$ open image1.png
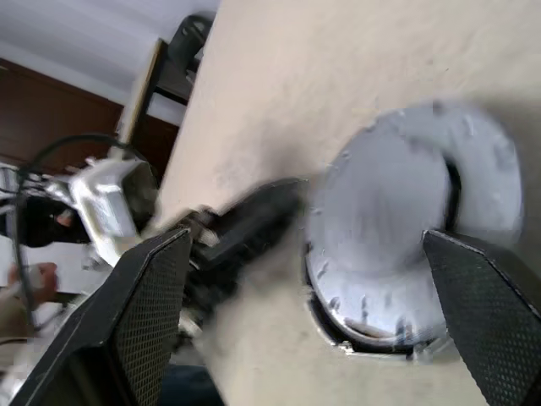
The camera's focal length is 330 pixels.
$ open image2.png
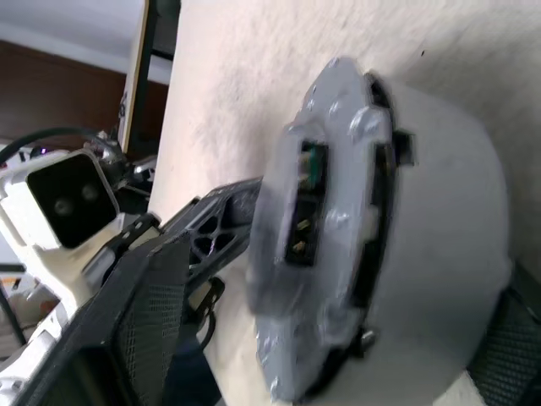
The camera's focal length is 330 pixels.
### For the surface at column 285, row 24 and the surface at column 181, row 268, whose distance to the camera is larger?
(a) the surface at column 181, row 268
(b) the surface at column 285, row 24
(b) the surface at column 285, row 24

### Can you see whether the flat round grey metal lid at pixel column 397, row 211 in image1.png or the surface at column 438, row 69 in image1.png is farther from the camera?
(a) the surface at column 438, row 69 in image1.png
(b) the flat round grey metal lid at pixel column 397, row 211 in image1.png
(a) the surface at column 438, row 69 in image1.png

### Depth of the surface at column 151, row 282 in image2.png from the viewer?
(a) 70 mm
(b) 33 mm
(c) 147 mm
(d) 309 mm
(a) 70 mm

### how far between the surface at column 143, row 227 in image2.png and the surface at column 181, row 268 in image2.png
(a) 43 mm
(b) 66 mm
(b) 66 mm

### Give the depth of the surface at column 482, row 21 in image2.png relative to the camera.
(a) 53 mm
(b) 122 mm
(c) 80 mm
(c) 80 mm

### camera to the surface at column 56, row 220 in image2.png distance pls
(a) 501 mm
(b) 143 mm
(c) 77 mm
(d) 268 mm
(b) 143 mm

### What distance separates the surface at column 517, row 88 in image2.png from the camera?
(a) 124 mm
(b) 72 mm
(b) 72 mm

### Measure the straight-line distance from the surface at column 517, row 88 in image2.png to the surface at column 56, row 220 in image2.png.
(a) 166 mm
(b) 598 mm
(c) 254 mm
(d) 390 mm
(a) 166 mm

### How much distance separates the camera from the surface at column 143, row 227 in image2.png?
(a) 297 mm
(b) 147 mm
(b) 147 mm

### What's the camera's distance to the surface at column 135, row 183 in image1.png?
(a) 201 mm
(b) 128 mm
(a) 201 mm

